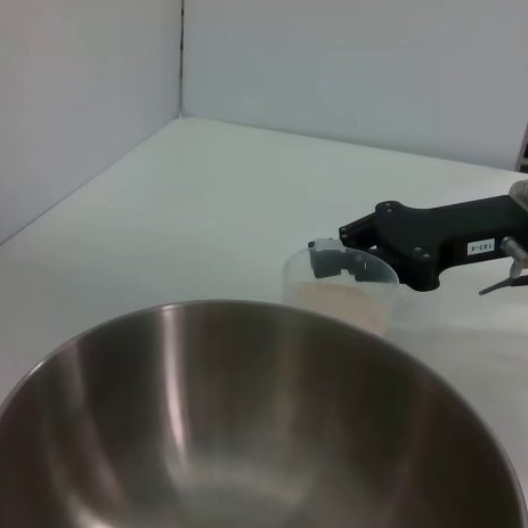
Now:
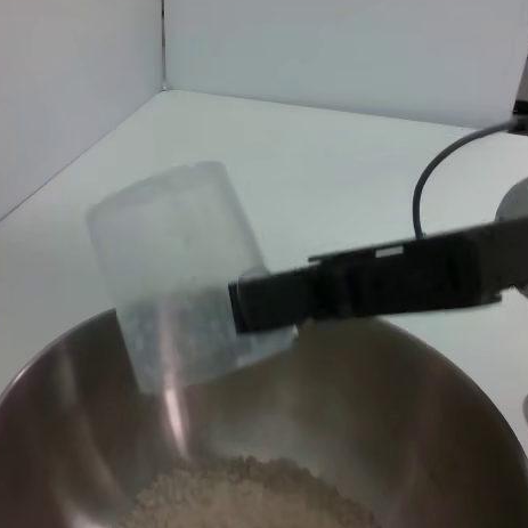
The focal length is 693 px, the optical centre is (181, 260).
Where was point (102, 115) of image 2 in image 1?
[118, 138]
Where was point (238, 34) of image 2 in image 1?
[253, 67]
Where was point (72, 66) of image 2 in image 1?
[92, 90]
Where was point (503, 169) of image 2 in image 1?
hidden
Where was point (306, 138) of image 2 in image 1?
[315, 169]
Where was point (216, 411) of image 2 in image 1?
[217, 421]
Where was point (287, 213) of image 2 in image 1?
[294, 239]
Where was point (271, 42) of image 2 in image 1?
[285, 76]
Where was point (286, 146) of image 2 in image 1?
[296, 175]
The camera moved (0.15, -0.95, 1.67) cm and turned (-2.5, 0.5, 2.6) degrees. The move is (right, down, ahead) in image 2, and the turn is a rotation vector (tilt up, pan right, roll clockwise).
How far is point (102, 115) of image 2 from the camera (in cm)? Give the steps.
Match in image 1: (118, 138)
Lens distortion: small
With the camera's turn undone = (118, 138) rotated by (2.5, -0.5, -2.6) degrees = (105, 110)
Disparity in y = 110 − 115 = -5 px, too small to triangulate
Depth by eye ≈ 73.0 cm
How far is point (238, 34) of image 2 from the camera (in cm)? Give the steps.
Match in image 1: (253, 67)
Lens distortion: small
With the camera's turn undone = (253, 67) rotated by (2.5, -0.5, -2.6) degrees = (238, 31)
Disparity in y = 31 − 34 = -3 px, too small to triangulate
Depth by eye ≈ 79.0 cm
